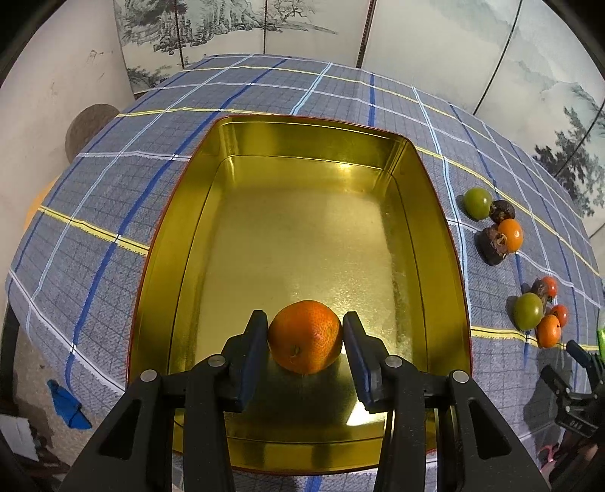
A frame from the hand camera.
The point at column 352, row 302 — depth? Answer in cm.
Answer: Depth: 15.4 centimeters.
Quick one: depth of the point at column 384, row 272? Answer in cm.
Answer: Close to 16.6 centimeters.
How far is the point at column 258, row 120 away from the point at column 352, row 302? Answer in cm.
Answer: Somewhere around 16.7 centimeters.
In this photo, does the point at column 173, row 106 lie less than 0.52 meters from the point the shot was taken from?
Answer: yes
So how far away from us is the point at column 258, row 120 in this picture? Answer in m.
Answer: Approximately 0.174 meters.
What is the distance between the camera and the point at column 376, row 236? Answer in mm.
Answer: The camera is 181 millimeters from the point at column 376, row 236.
